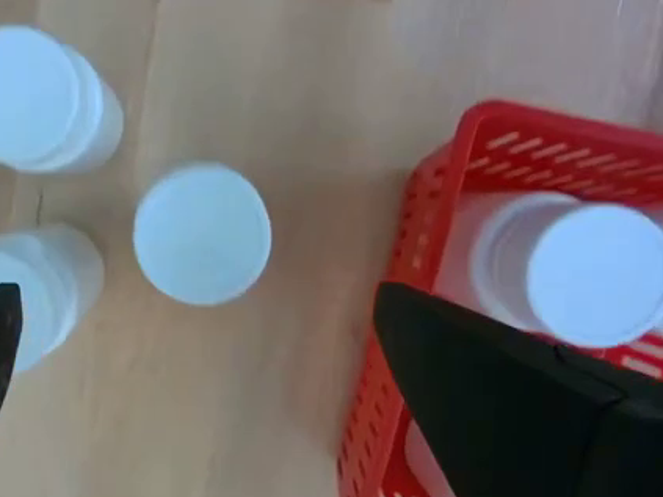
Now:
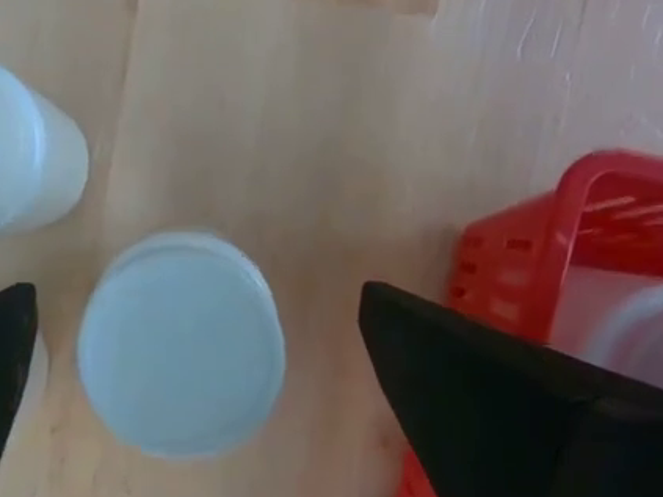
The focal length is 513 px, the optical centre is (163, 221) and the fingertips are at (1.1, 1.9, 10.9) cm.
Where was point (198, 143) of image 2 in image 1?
[208, 103]
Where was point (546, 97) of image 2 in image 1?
[475, 67]
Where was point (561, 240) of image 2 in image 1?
[457, 167]
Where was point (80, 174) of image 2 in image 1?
[118, 129]
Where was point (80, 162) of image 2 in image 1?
[118, 119]
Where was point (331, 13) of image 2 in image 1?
[311, 0]
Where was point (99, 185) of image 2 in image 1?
[131, 139]
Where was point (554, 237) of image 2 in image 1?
[453, 163]
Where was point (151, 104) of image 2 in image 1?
[171, 73]
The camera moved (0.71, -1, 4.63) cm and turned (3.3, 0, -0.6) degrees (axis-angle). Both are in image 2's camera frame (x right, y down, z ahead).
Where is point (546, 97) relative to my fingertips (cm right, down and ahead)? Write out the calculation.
Same point in image 1: (475, 67)
Lens distortion: small
With the camera's turn undone = (475, 67) rotated by (-3.3, 0, 0.6) degrees = (472, 102)
Shift in x = 472 - 546 = -74 px
Pixels from centre = 472 - 163 = 309 px
Depth = (focal length * move right - pixels from centre * move ahead) / shift = (513 * 0.71 - 309 * 4.63) / (-74) = (364.23 - 1430.67) / (-74) = -1066.44 / (-74) = 14.4 cm
Right of the camera: about 10.9 cm
Down from the camera: about -3.5 cm
From the fingertips = (right, down, depth) - fingertips = (10.9, -3.5, 14.4) - (1.1, 1.9, 10.9) = (9.8, -5.4, 3.5) cm
If I closed now, would that point be between the fingertips? no
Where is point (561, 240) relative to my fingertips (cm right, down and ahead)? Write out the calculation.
Same point in image 1: (457, 167)
Lens distortion: small
With the camera's turn undone = (457, 167) rotated by (-3.3, 0, 0.6) degrees = (456, 200)
Shift in x = 456 - 561 = -105 px
Pixels from centre = 456 - 163 = 293 px
Depth = (focal length * move right - pixels from centre * move ahead) / shift = (513 * 0.71 - 293 * 4.63) / (-105) = (364.23 - 1356.59) / (-105) = -992.36 / (-105) = 9.5 cm
Right of the camera = (x - centre x) * depth / focal length = (561 - 163) * 9.5 / 513 = 7.4 cm
Down from the camera = (y - centre y) * depth / focal length = (240 - 221) * 9.5 / 513 = 0.4 cm
From the fingertips = (right, down, depth) - fingertips = (7.4, 0.4, 9.5) - (1.1, 1.9, 10.9) = (6.3, -1.5, -1.4) cm
If I closed now, would that point be between the fingertips? no
